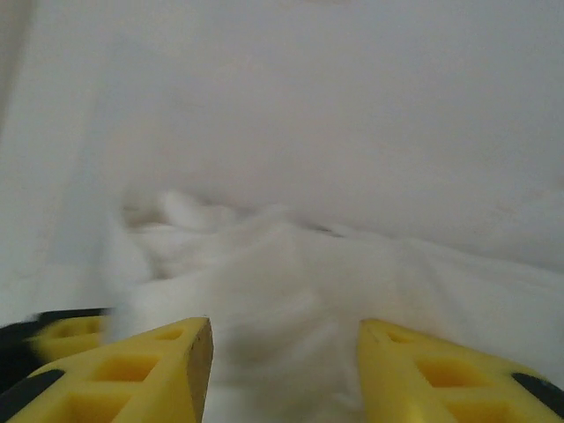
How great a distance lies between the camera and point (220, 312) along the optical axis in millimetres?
157

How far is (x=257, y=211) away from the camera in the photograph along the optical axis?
7.11 inches

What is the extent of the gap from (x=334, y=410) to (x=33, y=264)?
1.052ft

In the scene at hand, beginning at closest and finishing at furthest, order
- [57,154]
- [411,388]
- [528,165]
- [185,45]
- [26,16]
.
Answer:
[411,388], [528,165], [185,45], [57,154], [26,16]

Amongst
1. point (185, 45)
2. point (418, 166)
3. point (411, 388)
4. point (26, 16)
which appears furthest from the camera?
point (26, 16)

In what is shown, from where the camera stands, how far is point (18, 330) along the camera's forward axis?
0.161 metres

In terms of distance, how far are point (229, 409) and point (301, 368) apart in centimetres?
3.6

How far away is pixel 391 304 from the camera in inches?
5.31

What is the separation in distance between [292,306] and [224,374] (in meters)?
0.042

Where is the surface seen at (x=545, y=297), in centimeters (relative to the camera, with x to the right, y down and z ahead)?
(8.5, 2.8, 11.0)

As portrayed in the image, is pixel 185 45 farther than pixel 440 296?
Yes

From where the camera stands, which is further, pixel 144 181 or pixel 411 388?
pixel 144 181

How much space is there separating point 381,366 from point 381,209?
0.080 metres

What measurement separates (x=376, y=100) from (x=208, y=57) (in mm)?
123

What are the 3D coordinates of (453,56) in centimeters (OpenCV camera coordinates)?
(6.9, -6.1, 13.6)

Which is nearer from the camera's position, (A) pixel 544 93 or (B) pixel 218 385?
(A) pixel 544 93

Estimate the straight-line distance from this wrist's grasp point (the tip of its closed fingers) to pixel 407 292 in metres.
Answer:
0.062

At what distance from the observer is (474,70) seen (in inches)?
5.15

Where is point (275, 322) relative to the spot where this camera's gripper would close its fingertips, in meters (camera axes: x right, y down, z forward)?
(-0.003, 0.013, 0.052)

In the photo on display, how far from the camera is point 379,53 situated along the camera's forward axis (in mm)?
154

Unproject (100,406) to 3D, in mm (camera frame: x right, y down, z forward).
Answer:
(-32, 34, 60)

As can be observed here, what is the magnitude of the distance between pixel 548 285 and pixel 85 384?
0.130m

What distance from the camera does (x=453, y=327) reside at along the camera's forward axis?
0.404ft

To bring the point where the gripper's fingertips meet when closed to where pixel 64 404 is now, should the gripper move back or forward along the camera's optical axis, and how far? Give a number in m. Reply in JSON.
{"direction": "back", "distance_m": 0.037}

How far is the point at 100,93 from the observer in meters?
0.297

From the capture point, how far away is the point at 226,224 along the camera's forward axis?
0.183m

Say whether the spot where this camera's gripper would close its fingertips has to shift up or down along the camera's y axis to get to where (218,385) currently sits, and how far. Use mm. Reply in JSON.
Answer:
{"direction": "down", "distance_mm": 41}
